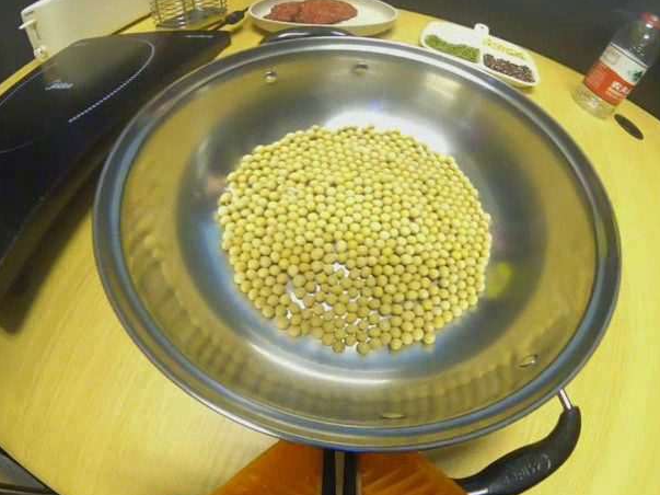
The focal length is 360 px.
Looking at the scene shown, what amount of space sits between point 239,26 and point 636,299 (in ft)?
1.88

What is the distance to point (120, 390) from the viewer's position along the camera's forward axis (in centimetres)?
15.2

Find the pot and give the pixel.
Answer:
(198, 310)

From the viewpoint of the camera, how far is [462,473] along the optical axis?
136mm

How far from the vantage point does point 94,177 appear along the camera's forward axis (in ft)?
0.73

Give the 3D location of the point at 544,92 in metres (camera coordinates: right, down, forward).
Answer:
(0.278, -0.238, 0.360)

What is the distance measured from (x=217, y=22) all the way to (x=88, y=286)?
43.9 centimetres

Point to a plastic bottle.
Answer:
[617,68]

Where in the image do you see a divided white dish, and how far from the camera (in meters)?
(479,52), 0.370 meters

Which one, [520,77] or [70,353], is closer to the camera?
[70,353]

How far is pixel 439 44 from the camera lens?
373 mm

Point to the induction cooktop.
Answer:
[35,134]

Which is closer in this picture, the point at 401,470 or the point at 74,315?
the point at 401,470

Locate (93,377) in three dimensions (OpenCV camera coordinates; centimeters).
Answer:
(-13.4, 8.0, 15.4)

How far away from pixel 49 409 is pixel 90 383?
4.0 centimetres

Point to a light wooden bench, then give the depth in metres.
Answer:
(111, 398), 0.149 metres

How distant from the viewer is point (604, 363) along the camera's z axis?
177mm

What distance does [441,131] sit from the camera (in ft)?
0.70

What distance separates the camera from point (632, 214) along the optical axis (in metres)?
0.26

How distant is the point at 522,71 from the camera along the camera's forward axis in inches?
14.11

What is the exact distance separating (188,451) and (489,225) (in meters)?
0.22

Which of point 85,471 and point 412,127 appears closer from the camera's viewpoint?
point 85,471
